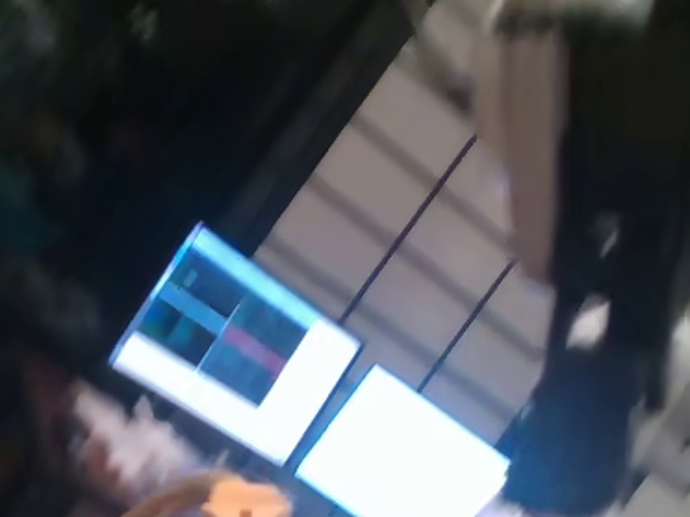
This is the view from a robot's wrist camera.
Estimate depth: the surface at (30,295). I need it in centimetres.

Around 276.5 cm

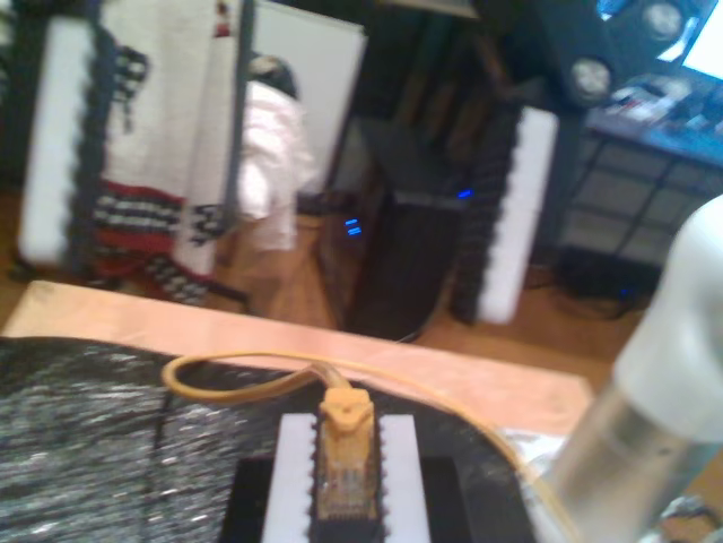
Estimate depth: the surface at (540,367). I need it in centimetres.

Around 222.9 cm

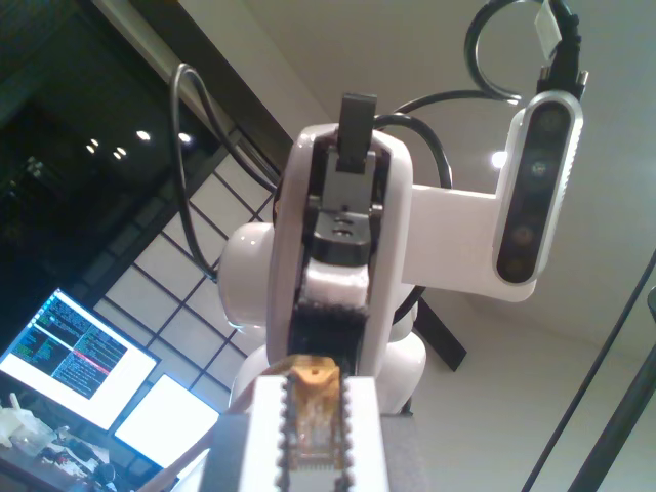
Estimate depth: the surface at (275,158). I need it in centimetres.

Around 427.0 cm

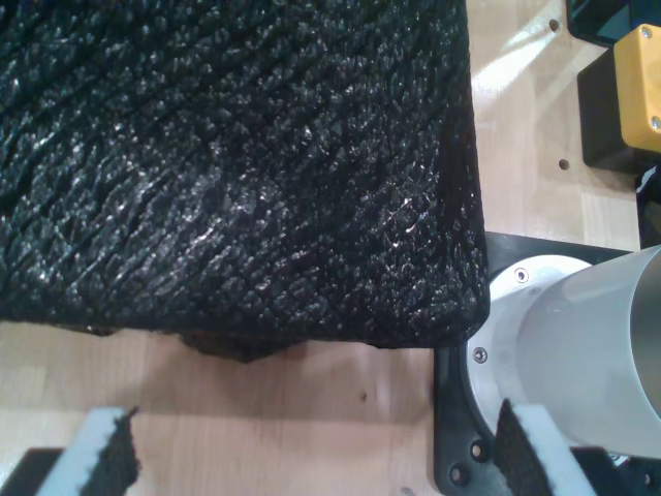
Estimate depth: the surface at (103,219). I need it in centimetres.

Around 21.2 cm

